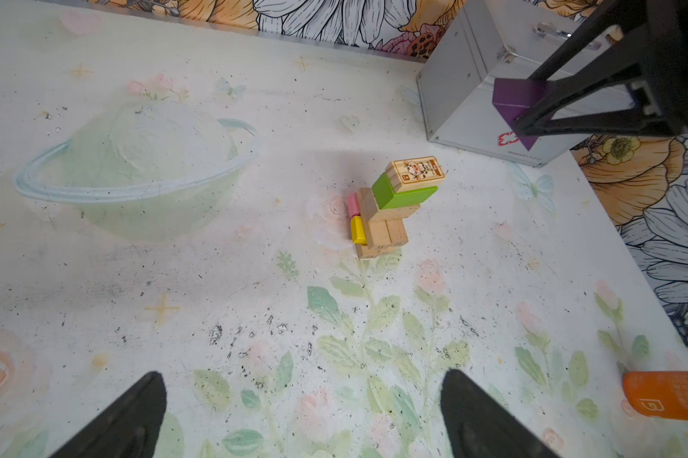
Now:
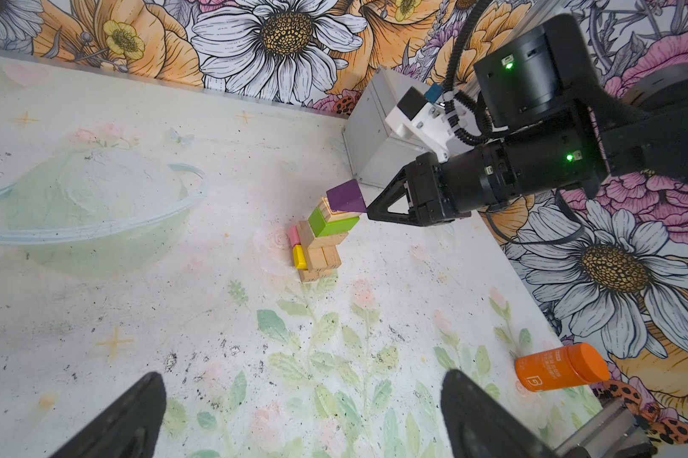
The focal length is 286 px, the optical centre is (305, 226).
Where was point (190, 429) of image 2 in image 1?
[233, 406]
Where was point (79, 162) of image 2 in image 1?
[130, 117]
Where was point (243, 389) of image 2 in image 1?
[289, 371]
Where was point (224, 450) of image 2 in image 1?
[267, 432]
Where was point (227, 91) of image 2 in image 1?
[283, 33]
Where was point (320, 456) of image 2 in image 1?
[370, 454]
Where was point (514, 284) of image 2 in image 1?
[633, 277]
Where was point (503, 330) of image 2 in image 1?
[610, 335]
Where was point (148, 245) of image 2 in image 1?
[196, 208]
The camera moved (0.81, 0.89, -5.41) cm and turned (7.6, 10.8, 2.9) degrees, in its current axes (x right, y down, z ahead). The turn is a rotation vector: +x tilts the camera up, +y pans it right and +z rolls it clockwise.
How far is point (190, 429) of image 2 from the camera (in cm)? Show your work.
Same point in image 1: (233, 406)
Lens distortion: small, but non-square pixels can throw off triangulation
Depth ≈ 28.9 cm
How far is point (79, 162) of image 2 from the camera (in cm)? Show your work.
Same point in image 1: (130, 117)
Lens distortion: small
With the camera's turn undone = (130, 117) rotated by (-7.6, -10.8, -2.9) degrees = (50, 157)
Parallax in x = 50 - 79 = -29 px
Pixels from centre = 50 - 305 = -255 px
Depth = (focal length · move right - pixels from centre · move ahead) / parallax = (286 · 0.81 - (-255) · (-5.41)) / (-29) = (231.66 - 1379.55) / (-29) = -1147.89 / (-29) = 39.6 cm
